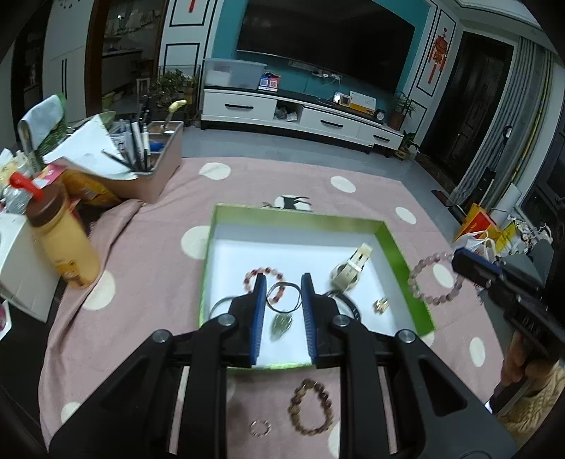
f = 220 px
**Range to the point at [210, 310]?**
23.8 cm

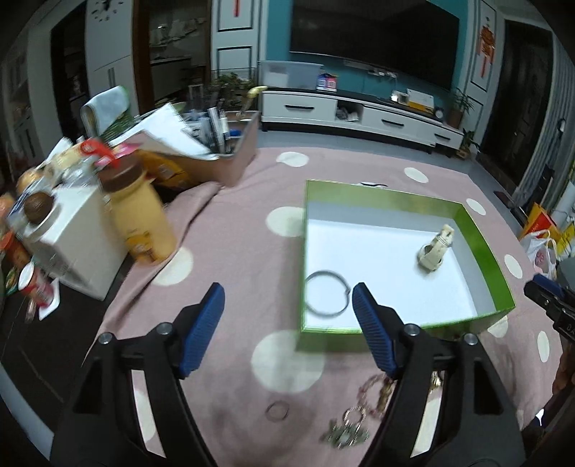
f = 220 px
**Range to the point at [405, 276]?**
27.0 cm

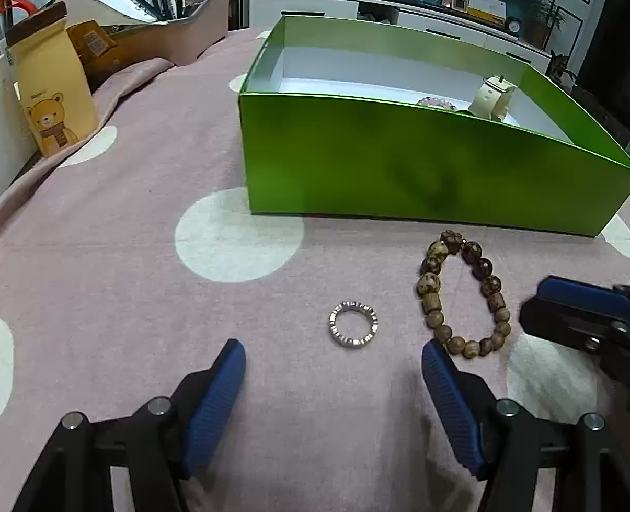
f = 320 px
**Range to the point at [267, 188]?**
16.4 cm

